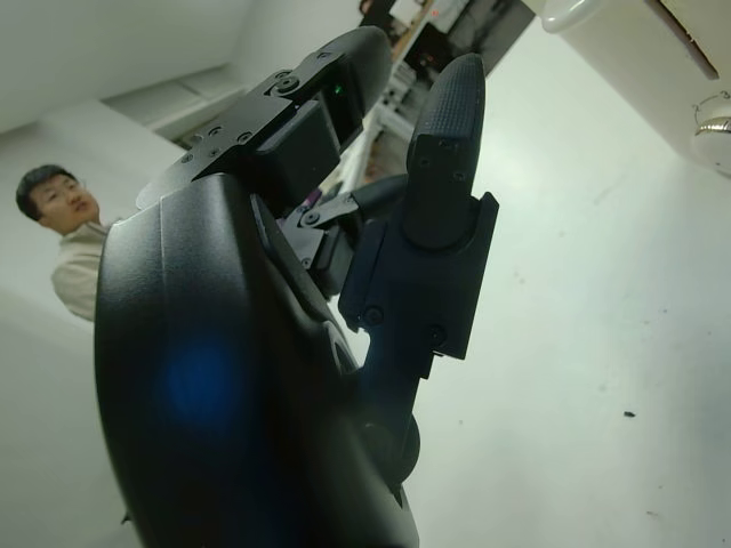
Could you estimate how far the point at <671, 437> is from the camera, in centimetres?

14.0 centimetres.

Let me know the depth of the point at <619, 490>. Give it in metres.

0.147 metres.

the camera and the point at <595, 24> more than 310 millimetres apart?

Nope.

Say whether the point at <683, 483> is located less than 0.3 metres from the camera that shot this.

Yep.

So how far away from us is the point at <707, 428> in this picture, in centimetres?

13.1 centimetres.

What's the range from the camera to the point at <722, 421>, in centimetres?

12.8 centimetres.

